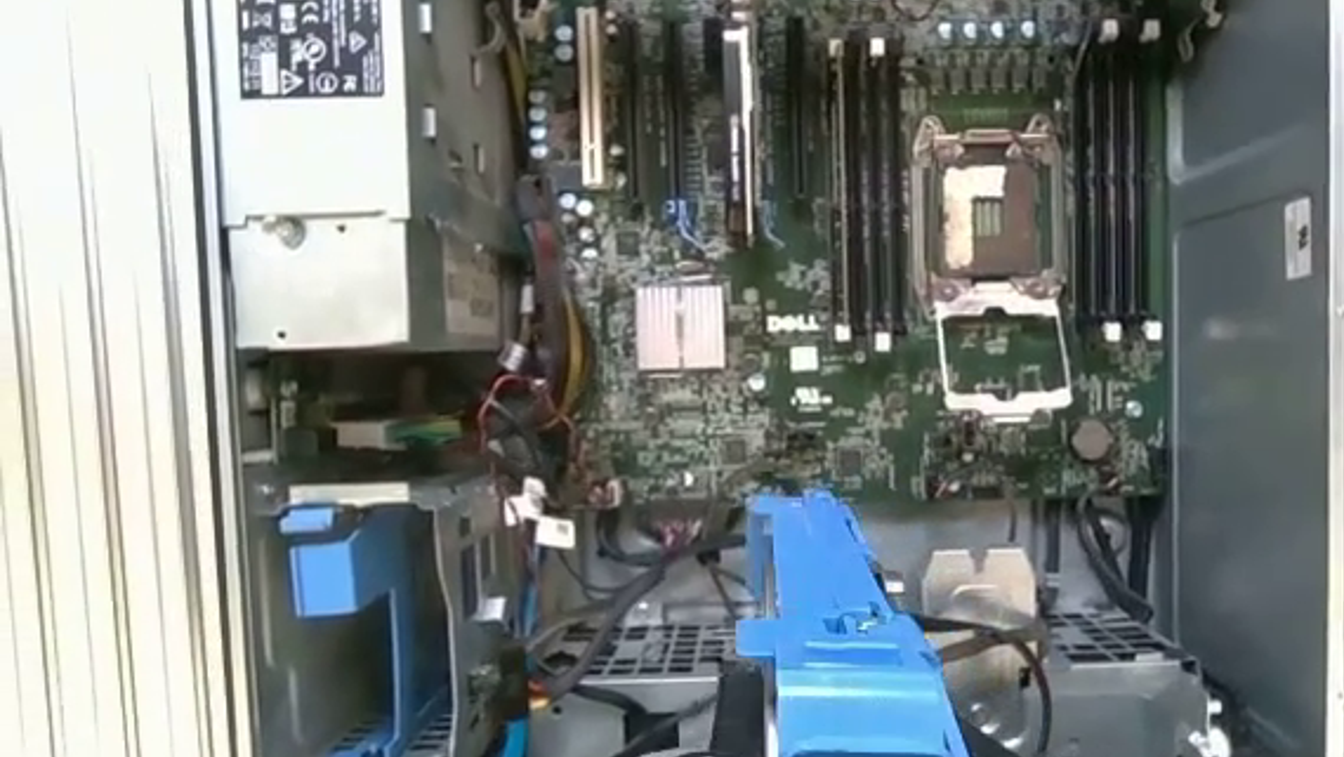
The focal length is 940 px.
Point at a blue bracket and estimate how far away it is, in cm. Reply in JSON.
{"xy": [866, 729], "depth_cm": 10.5}
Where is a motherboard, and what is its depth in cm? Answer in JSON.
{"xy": [852, 159], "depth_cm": 47.5}
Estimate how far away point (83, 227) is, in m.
0.50
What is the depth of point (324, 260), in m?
0.33
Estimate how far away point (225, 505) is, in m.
0.33
